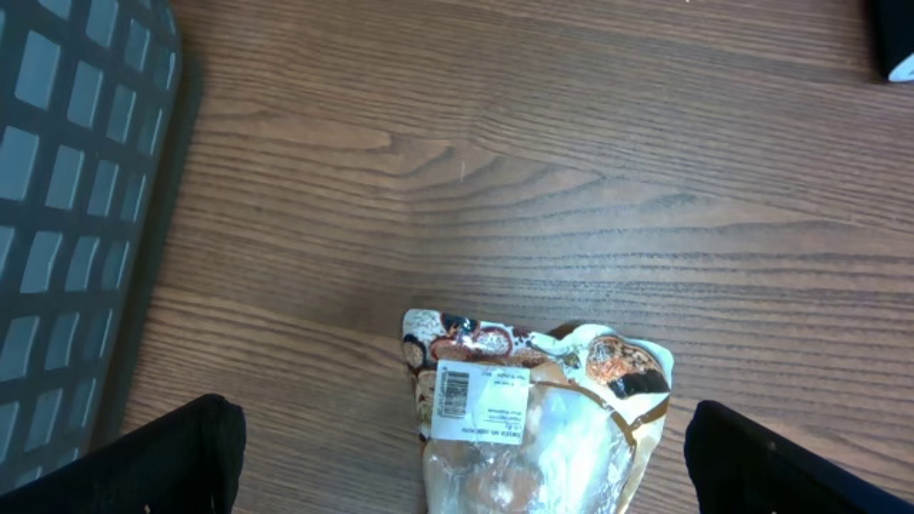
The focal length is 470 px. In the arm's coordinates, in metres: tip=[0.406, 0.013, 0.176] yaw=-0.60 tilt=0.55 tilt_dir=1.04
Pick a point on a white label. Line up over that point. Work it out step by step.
White label: pixel (480, 391)
Spot straight below the gripper: (470, 348)
Gap right in the picture ~ 0.006 m
Gap up in the picture ~ -0.021 m
Picture right, in the arm's axes = (cos(yaw), sin(yaw)) = (cos(-0.60), sin(-0.60)) = (0.825, -0.565)
Picture up, in the arm's axes = (-sin(yaw), cos(yaw)) = (0.565, 0.825)
Move = gap right * picture right + gap up * picture up = 0.006 * (0.825, -0.565) + (-0.021) * (0.565, 0.825) = (-0.007, -0.021) m
Target = tip + move = (0.406, 0.013) + (-0.007, -0.021) = (0.399, -0.008) m
Distance to move = sqrt((-0.007)**2 + (-0.021)**2) = 0.022 m
Lined up to begin with (within 0.02 m)? 0.022 >= 0.02, so no
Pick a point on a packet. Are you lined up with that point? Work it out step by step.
Packet: pixel (540, 406)
Spot straight below the gripper: (470, 348)
Gap right in the picture ~ 0.038 m
Gap up in the picture ~ -0.031 m
Picture right, in the arm's axes = (cos(yaw), sin(yaw)) = (cos(-0.60), sin(-0.60)) = (0.825, -0.565)
Picture up, in the arm's axes = (-sin(yaw), cos(yaw)) = (0.565, 0.825)
Move = gap right * picture right + gap up * picture up = 0.038 * (0.825, -0.565) + (-0.031) * (0.565, 0.825) = (0.014, -0.047) m
Target = tip + move = (0.406, 0.013) + (0.014, -0.047) = (0.420, -0.034) m
Distance to move = sqrt(0.014**2 + (-0.047)**2) = 0.049 m
Lined up (within 0.02 m)? 0.049 >= 0.02, so no
